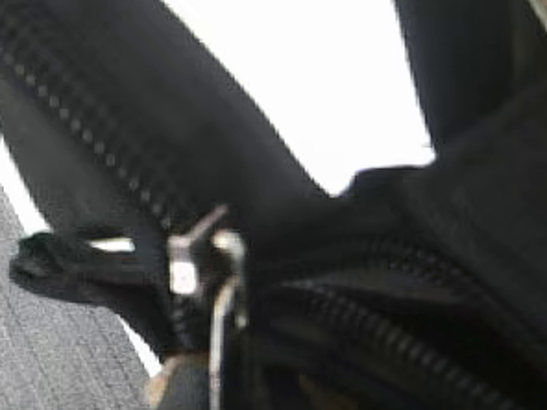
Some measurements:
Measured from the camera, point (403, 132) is 13 in away.
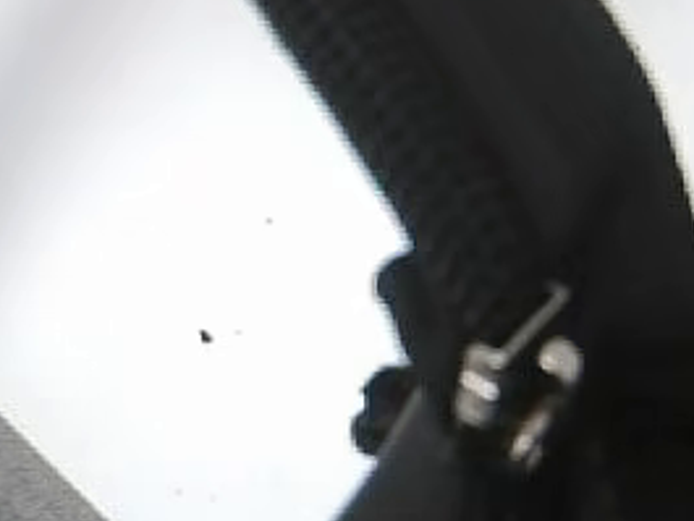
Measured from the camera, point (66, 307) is 17 in away.
